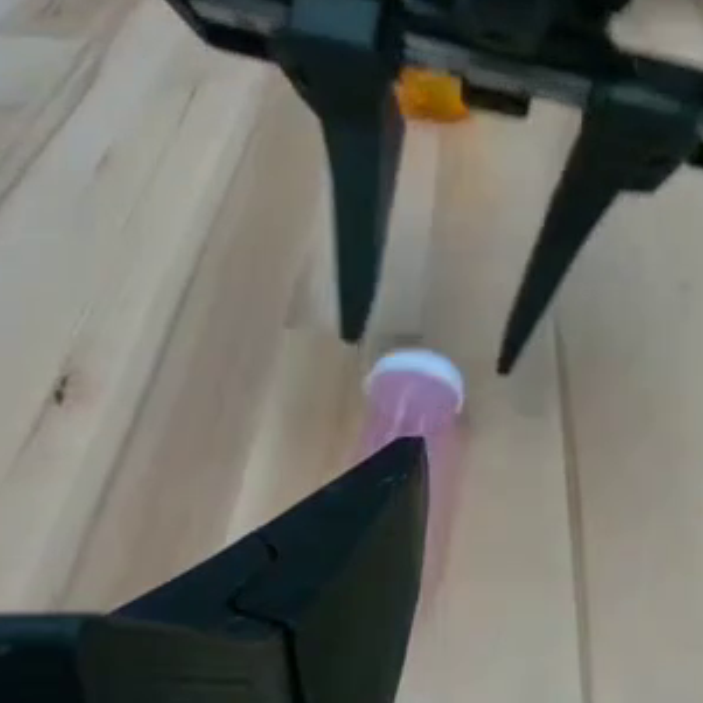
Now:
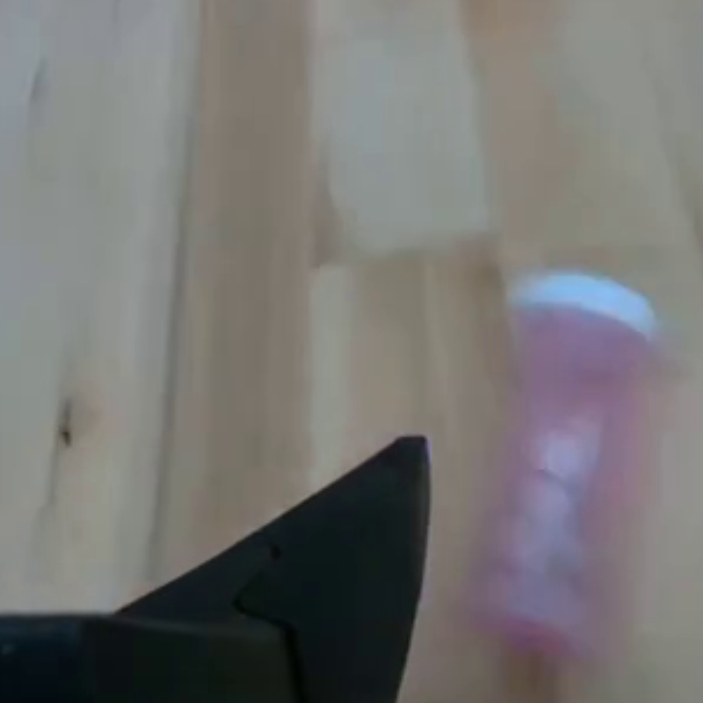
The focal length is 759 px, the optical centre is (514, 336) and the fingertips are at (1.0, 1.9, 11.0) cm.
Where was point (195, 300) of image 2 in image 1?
[189, 326]
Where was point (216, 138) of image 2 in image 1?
[234, 227]
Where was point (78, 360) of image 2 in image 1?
[83, 347]
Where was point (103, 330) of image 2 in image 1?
[110, 332]
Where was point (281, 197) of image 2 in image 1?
[273, 276]
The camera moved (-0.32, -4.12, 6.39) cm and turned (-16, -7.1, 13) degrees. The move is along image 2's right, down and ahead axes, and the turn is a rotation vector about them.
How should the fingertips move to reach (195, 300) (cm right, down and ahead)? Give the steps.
Same point in image 1: (189, 326)
Lens distortion: small
Without the rotation = (189, 326) rotated by (16, 7.1, -13) degrees = (269, 178)
Disparity in y = 178 - 300 = -122 px
Pixels from centre = 178 - 336 = -158 px
Depth = (focal length * move down - pixels from centre * move ahead) / disparity = (759 * (-4.12) - (-158) * 6.39) / (-122) = (-3127.08 - (-1009.62)) / (-122) = -2117.46 / (-122) = 17.4 cm
Right of the camera = (x - centre x) * depth / focal length = (195 - 514) * 17.4 / 759 = -7.3 cm
Down from the camera = (y - centre y) * depth / focal length = (300 - 336) * 17.4 / 759 = -0.8 cm
From the fingertips = (right, down, depth) - fingertips = (-7.3, -0.8, 17.4) - (1.0, 1.9, 11.0) = (-8.3, -2.7, 6.4) cm
Between the fingers? no
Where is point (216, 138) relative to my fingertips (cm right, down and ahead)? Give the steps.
Same point in image 1: (234, 227)
Lens distortion: small
Without the rotation = (234, 227) rotated by (16, 7.1, -13) degrees = (279, 66)
Disparity in y = 66 - 138 = -72 px
Pixels from centre = 66 - 336 = -270 px
Depth = (focal length * move down - pixels from centre * move ahead) / disparity = (759 * (-4.12) - (-270) * 6.39) / (-72) = (-3127.08 - (-1725.3)) / (-72) = -1401.78 / (-72) = 19.5 cm
Right of the camera = (x - centre x) * depth / focal length = (216 - 514) * 19.5 / 759 = -7.7 cm
Down from the camera = (y - centre y) * depth / focal length = (138 - 336) * 19.5 / 759 = -5.1 cm
From the fingertips = (right, down, depth) - fingertips = (-7.7, -5.1, 19.5) - (1.0, 1.9, 11.0) = (-8.7, -7.0, 8.5) cm
Between the fingers? no
